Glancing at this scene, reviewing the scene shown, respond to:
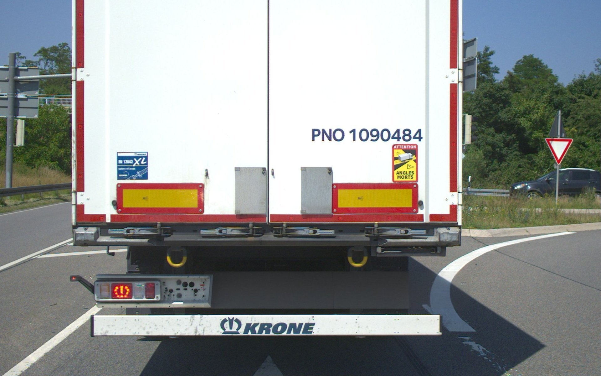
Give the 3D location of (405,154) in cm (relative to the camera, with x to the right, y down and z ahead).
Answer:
(74, -21, 742)

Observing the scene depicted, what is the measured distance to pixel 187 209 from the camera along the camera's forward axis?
22.8ft

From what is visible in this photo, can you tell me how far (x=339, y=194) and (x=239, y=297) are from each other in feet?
3.23

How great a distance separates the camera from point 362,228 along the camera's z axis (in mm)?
6967

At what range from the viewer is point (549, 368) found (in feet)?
28.1

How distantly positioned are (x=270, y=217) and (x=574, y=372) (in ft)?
9.16

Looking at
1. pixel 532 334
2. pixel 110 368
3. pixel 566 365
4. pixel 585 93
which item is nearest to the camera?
pixel 110 368

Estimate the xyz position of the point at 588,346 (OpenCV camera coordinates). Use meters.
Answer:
(2.57, 1.43, 9.50)

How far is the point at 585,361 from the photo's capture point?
8.81m

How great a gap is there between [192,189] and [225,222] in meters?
0.51

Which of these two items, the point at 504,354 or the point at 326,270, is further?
the point at 326,270

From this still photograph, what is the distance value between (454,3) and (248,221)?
6.36 feet

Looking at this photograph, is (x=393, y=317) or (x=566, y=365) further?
(x=393, y=317)

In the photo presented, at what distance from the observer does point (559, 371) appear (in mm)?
8282

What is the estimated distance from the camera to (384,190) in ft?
23.1

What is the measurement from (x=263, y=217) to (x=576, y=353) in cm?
345

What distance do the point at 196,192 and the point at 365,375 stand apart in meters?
1.96

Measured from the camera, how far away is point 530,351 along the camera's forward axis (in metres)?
9.26

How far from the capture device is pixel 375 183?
729 cm

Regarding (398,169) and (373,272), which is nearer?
(398,169)

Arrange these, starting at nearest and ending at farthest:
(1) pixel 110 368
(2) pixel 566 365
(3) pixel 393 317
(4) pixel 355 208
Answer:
(4) pixel 355 208, (1) pixel 110 368, (2) pixel 566 365, (3) pixel 393 317

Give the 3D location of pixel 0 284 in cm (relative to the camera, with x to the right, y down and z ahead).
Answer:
(-388, 130, 1397)

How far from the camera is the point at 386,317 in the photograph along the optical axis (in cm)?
932
